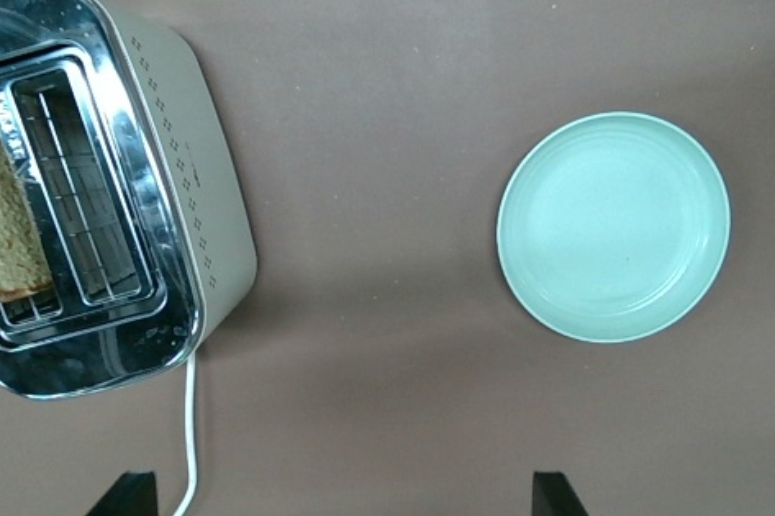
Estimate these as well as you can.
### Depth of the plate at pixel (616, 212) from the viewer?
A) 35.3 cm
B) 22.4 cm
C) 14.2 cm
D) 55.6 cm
D)

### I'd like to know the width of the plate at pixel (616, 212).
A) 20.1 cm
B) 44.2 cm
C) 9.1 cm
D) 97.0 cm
A)

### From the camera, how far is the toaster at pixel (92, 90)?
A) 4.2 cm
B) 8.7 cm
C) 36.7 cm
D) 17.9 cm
C)

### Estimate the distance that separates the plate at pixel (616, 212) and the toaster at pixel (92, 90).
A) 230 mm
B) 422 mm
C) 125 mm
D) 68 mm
B)

